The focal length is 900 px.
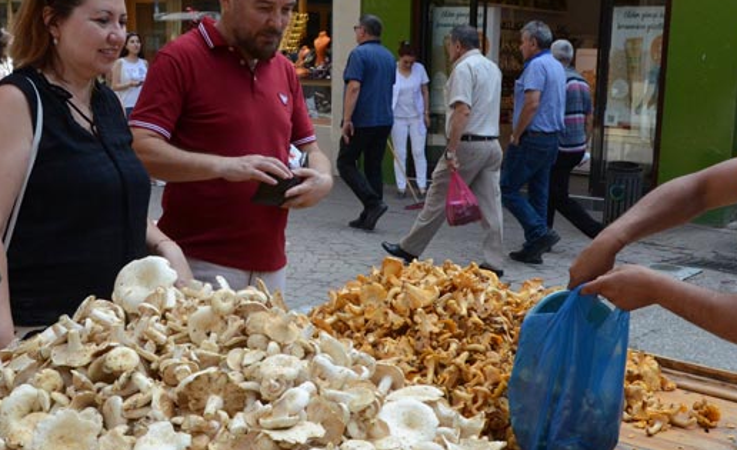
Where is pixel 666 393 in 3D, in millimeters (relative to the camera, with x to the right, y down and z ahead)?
(932, 528, 2825)

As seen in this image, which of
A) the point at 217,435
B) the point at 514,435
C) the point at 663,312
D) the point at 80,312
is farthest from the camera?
the point at 663,312

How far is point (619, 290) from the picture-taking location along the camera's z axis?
2.13 meters

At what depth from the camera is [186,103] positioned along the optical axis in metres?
3.04

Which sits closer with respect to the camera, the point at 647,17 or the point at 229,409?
the point at 229,409

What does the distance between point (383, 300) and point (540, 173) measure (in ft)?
18.2

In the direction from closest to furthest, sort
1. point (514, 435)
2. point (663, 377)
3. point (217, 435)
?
point (217, 435)
point (514, 435)
point (663, 377)

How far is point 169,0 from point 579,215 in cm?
832

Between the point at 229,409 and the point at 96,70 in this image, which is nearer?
the point at 229,409

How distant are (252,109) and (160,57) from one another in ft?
1.13

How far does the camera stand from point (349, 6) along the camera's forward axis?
39.6 ft

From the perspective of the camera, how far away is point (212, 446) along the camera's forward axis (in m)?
1.56

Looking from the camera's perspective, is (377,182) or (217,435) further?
(377,182)

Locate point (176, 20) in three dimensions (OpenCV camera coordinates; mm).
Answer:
(-2979, -3166, 14058)

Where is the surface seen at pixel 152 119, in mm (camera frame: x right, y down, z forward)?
(-711, -347, 2972)

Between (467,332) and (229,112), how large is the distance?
110 centimetres

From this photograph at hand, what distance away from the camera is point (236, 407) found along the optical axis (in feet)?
5.43

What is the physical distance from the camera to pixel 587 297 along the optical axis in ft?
7.49

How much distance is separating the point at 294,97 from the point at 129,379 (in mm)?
1899

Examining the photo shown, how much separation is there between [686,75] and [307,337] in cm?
865

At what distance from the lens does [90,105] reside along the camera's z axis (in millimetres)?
2495

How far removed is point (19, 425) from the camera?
62.4 inches

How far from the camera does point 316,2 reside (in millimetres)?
12721
